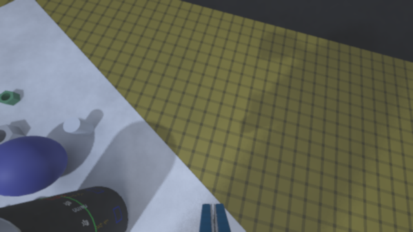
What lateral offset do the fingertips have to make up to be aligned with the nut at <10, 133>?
22.3 cm left.
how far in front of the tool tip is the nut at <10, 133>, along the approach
Approx. 9.7 cm.
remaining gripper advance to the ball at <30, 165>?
5.4 cm from the fingertips.
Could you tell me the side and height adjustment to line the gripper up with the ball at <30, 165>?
Jog 15.7 cm left and 0.5 cm up.
